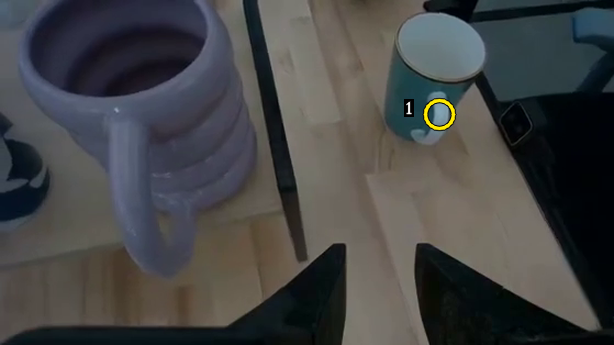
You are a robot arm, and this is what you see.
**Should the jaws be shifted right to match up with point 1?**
Yes.

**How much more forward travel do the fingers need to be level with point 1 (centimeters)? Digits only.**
25.8

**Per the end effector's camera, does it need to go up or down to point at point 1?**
up

